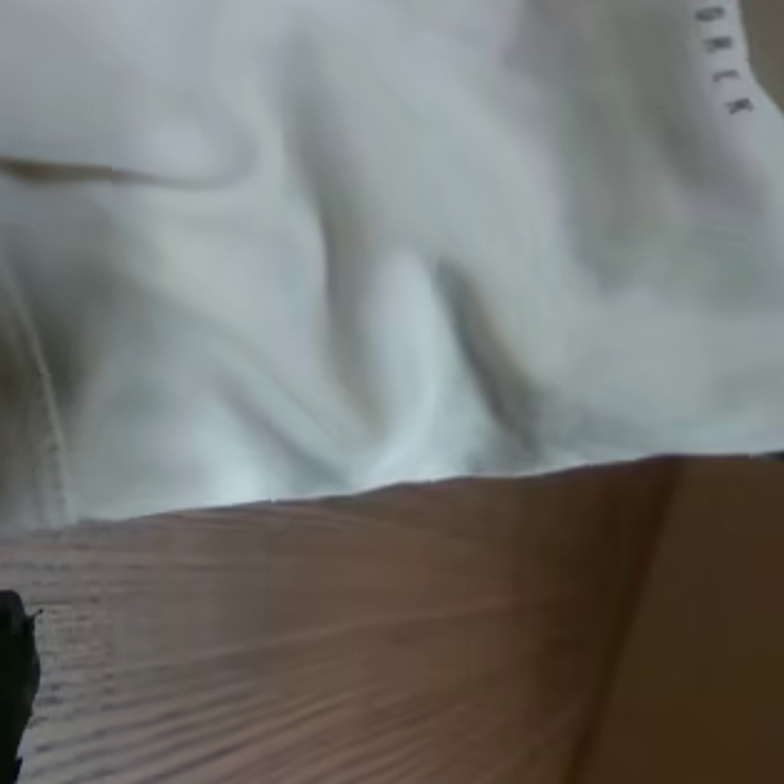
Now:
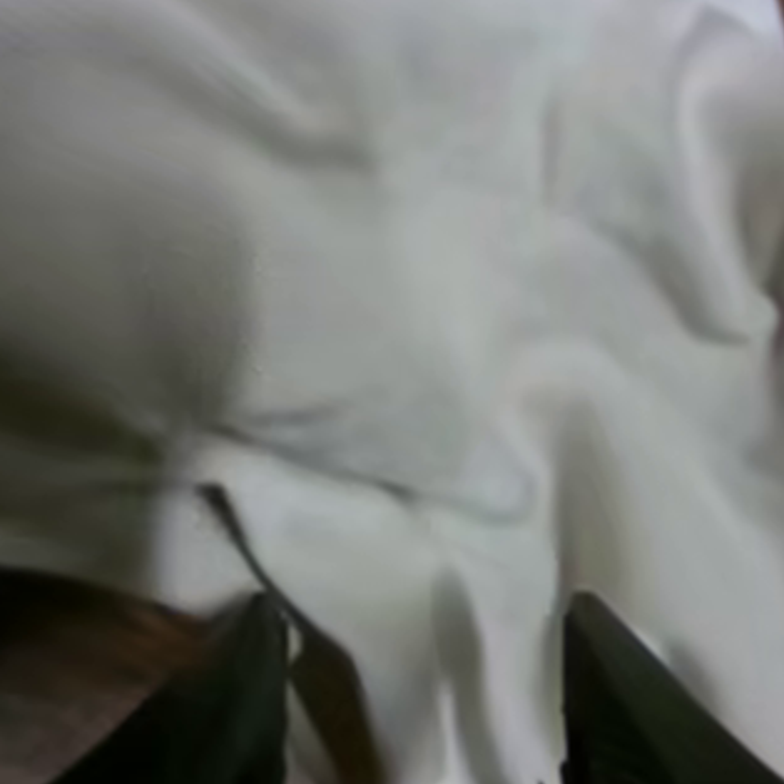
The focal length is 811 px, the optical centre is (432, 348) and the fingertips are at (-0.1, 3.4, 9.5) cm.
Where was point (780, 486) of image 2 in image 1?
[533, 84]
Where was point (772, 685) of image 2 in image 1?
[541, 288]
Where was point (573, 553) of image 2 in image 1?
[331, 203]
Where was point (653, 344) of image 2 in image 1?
out of view
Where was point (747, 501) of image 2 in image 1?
[505, 109]
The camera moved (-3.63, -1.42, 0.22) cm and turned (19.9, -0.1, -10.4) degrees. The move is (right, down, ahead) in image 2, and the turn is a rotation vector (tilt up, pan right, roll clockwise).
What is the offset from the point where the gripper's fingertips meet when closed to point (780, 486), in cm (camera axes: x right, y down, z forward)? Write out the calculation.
Match in image 1: (533, 84)
Lens distortion: small
Without the rotation = (533, 84) rotated by (-19.9, 0.1, 10.4) degrees = (549, 394)
Disparity in x = 549 - 780 = -231 px
Pixels from centre = 549 - 432 = 117 px
Depth = (focal length * move right - pixels from centre * move ahead) / disparity = (811 * (-3.63) - 117 * 0.22) / (-231) = (-2943.93 - 25.74) / (-231) = -2969.67 / (-231) = 12.9 cm
Right of the camera = (x - centre x) * depth / focal length = (780 - 432) * 12.9 / 811 = 5.5 cm
Down from the camera = (y - centre y) * depth / focal length = (486 - 348) * 12.9 / 811 = 2.2 cm
Offset = (right, down, depth) - fingertips = (5.5, 2.2, 12.9) - (-0.1, 3.4, 9.5) = (5.6, -1.2, 3.4) cm
Between the fingers? no
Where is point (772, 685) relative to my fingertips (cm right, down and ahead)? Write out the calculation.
Match in image 1: (541, 288)
Lens distortion: small
Without the rotation = (541, 288) rotated by (-19.9, 0.1, 10.4) degrees = (530, 596)
Disparity in x = 530 - 772 = -242 px
Pixels from centre = 530 - 432 = 98 px
Depth = (focal length * move right - pixels from centre * move ahead) / disparity = (811 * (-3.63) - 98 * 0.22) / (-242) = (-2943.93 - 21.56) / (-242) = -2965.49 / (-242) = 12.3 cm
Right of the camera = (x - centre x) * depth / focal length = (772 - 432) * 12.3 / 811 = 5.2 cm
Down from the camera = (y - centre y) * depth / focal length = (685 - 348) * 12.3 / 811 = 5.1 cm
Offset = (right, down, depth) - fingertips = (5.2, 5.1, 12.3) - (-0.1, 3.4, 9.5) = (5.3, 1.7, 2.8) cm
Between the fingers? no
